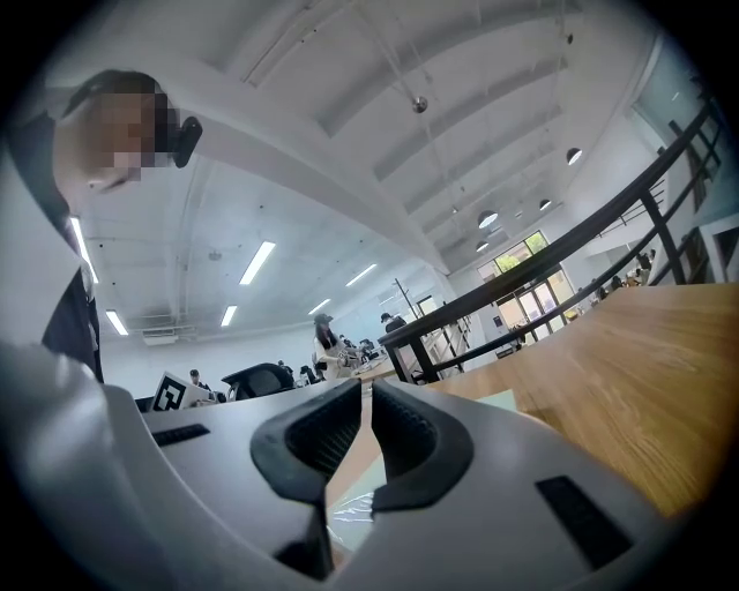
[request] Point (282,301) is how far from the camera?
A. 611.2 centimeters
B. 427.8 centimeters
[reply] A
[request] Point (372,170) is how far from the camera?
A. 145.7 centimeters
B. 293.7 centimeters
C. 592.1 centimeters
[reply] B
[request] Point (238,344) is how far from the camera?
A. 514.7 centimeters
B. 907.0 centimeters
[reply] A
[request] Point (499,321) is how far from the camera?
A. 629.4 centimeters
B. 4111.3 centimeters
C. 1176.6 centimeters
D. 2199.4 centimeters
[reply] A
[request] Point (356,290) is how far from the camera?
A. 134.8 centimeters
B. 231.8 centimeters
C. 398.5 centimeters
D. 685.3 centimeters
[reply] D
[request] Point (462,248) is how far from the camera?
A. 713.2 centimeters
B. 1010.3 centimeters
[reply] A
